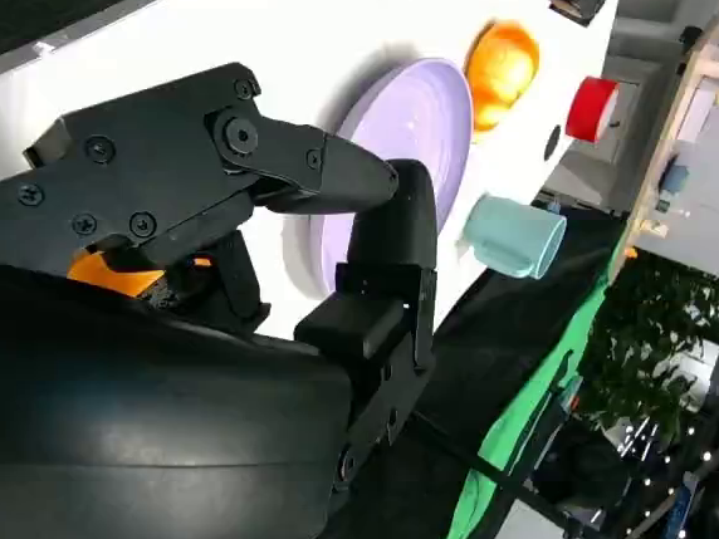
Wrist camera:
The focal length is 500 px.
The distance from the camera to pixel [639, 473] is 427.6 cm.
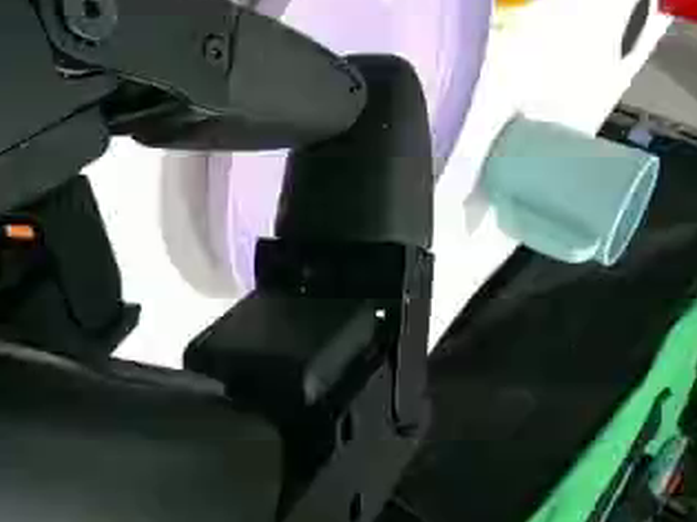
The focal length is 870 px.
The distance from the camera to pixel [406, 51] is 41.4 cm.
